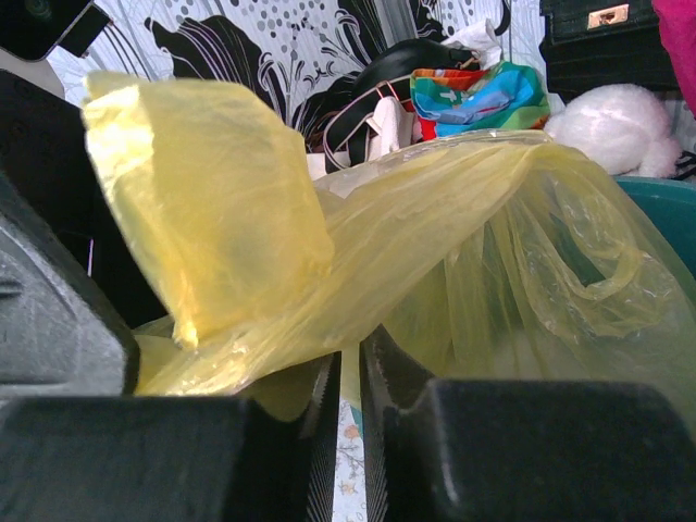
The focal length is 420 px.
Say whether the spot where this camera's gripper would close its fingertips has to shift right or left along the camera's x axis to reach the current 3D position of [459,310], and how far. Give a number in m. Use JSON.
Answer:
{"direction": "right", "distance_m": 0.044}

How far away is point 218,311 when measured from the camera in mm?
87

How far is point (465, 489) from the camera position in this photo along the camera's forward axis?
30 mm

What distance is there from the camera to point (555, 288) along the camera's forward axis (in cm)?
16.0

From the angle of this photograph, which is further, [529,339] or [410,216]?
[529,339]

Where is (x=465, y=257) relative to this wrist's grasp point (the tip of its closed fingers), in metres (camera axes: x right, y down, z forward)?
(0.045, -0.022, 0.013)

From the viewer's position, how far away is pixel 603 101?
482 mm

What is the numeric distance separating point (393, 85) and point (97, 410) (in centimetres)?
71.7

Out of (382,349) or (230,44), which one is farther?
(230,44)

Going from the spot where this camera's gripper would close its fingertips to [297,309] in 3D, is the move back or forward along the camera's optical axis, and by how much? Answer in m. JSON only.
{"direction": "back", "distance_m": 0.053}

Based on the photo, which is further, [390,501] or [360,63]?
[360,63]

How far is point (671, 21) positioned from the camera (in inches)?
13.68

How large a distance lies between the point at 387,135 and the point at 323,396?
1.935 ft

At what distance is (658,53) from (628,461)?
0.586m

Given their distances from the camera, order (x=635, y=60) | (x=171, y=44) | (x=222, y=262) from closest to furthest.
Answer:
(x=222, y=262) < (x=635, y=60) < (x=171, y=44)

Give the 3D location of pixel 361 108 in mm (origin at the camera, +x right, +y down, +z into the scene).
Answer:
(19, -257, 683)

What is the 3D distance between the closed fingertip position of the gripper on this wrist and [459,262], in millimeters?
49

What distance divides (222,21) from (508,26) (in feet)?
1.471

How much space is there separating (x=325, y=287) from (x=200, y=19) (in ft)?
2.278

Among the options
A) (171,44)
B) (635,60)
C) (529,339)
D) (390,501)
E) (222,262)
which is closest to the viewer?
(390,501)

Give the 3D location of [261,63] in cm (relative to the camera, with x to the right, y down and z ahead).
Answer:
(-15.0, -34.6, 71.4)

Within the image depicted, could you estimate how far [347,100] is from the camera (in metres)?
0.834

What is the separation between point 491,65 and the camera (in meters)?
0.701

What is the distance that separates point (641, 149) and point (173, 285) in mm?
556

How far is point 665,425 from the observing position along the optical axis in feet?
0.109

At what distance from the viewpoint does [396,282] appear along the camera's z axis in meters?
0.111

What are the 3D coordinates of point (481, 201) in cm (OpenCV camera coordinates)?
(4.1, -2.0, 13.0)
